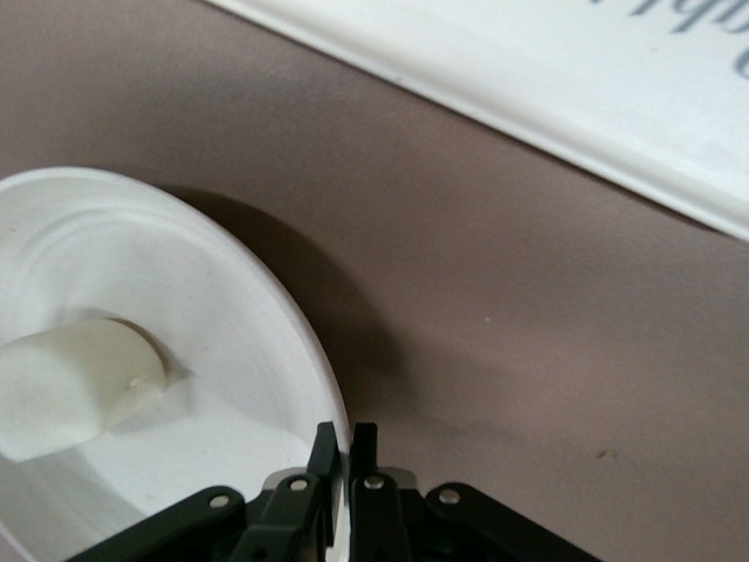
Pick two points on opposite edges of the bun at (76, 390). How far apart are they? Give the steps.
Actual size ≈ 4.2 cm
Edges: (59, 327), (90, 440)
Apparent size = √((90 − 59)² + (440 − 327)²) = 117 px
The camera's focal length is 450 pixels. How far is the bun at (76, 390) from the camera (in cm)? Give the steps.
Distance = focal length × actual size ÷ apparent size = 450 × 4.2 ÷ 117 = 16.2 cm
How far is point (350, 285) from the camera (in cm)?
16.2
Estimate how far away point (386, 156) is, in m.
0.146
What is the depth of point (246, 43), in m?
0.146
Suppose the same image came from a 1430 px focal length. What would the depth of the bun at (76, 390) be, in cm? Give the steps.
Distance = focal length × actual size ÷ apparent size = 1430 × 4.2 ÷ 117 = 51.3 cm
